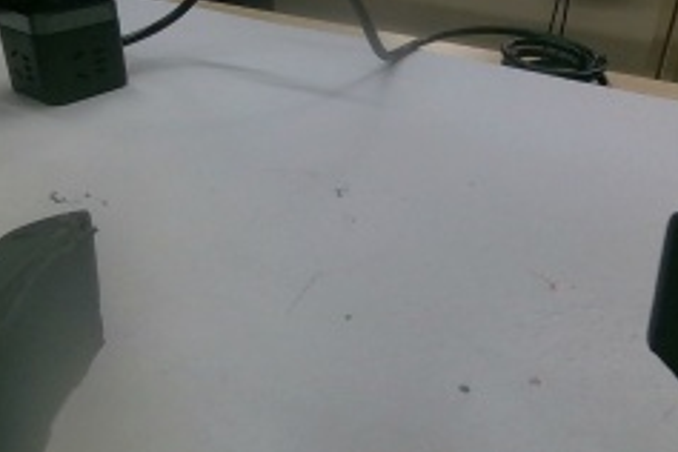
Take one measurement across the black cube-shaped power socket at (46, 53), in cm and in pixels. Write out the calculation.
Real size ≈ 7.3 cm
Edge pixels: (6, 64), (117, 36)
Apparent size = √((117 - 6)² + (64 - 36)²) = 114 px
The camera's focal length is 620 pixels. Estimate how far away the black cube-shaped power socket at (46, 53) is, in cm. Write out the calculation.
Depth = focal length · real size / apparent size = 620 · 7.3 / 114 = 39.7 cm
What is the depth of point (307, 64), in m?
0.452
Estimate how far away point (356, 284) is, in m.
0.228
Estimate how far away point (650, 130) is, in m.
0.347
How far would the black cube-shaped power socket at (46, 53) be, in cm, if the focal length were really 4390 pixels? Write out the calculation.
Depth = focal length · real size / apparent size = 4390 · 7.3 / 114 = 281.1 cm
